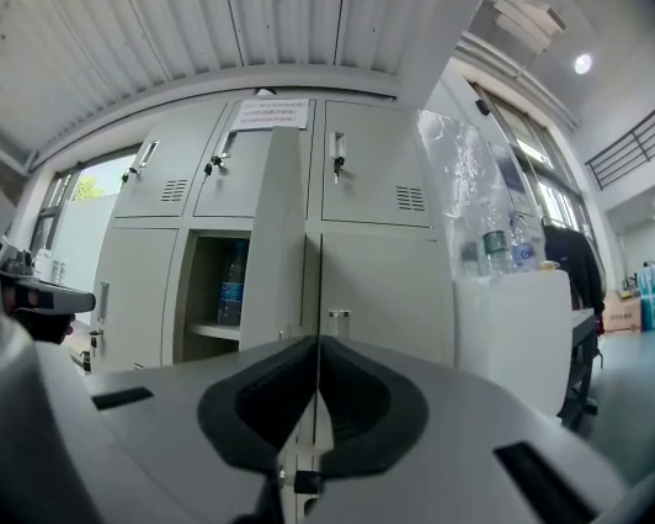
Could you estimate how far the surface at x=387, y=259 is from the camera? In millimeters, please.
It's 368 millimeters away.
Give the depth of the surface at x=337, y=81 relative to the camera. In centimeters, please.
101.1 centimeters, roughly.
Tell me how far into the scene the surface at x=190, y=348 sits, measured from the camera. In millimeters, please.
338 millimeters, roughly.
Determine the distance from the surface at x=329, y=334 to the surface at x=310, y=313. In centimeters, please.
The distance is about 5.1 centimeters.
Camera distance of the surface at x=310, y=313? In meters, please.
0.335 meters, roughly.
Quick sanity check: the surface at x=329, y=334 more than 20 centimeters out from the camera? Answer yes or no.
yes
